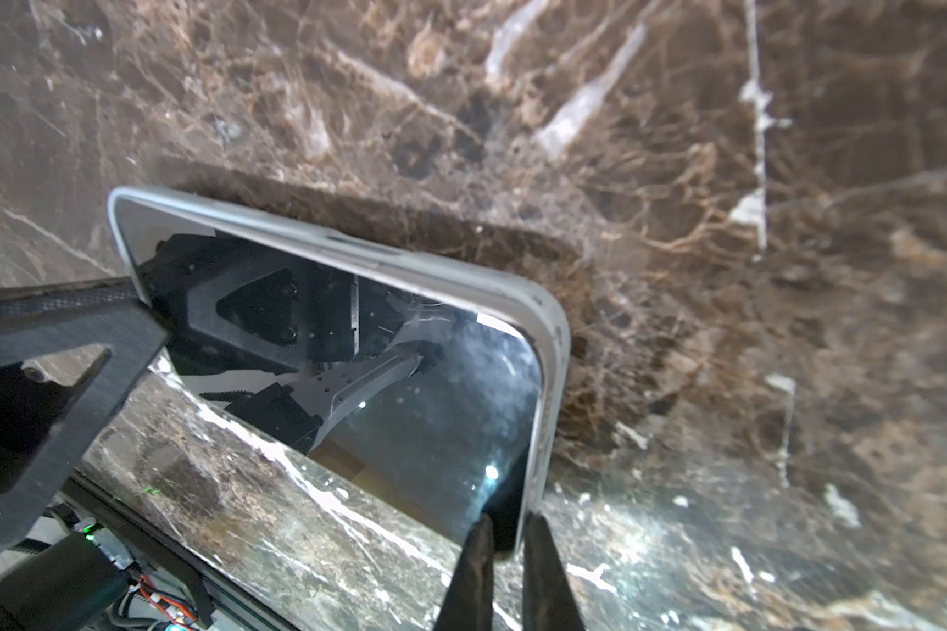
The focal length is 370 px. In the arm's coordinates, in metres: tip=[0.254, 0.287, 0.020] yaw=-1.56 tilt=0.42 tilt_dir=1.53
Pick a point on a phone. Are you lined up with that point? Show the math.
Phone: at (390, 358)
Spot straight below the gripper: (527, 487)
Offset right in the image ≈ -0.029 m
Offset up in the image ≈ 0.042 m
Image right, in the arm's axes = (cos(yaw), sin(yaw)) = (cos(-1.56), sin(-1.56)) = (0.011, -1.000)
Image up, in the arm's axes = (-sin(yaw), cos(yaw)) = (1.000, 0.011)
Move = offset right · image right + offset up · image up = -0.029 · (0.011, -1.000) + 0.042 · (1.000, 0.011) = (0.042, 0.029) m
Target = tip + move = (0.254, 0.287) + (0.042, 0.029) = (0.296, 0.316) m
Distance to move = √(0.042² + 0.029²) = 0.051 m
Lined up (within 0.02 m)? 0.051 ≥ 0.02, so no
